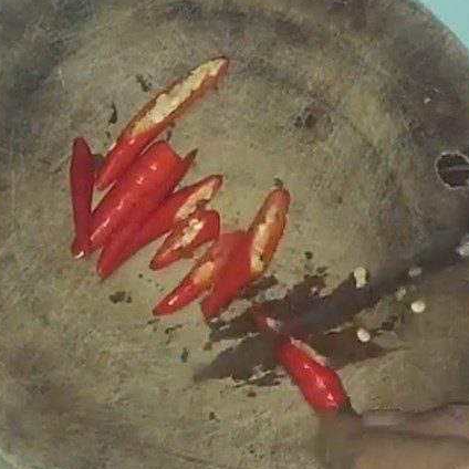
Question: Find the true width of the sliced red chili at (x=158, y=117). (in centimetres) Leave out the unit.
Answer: 1.2

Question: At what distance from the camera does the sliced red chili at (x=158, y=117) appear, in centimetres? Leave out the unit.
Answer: 72.1

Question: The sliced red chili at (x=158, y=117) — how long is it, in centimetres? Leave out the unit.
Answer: 6.7

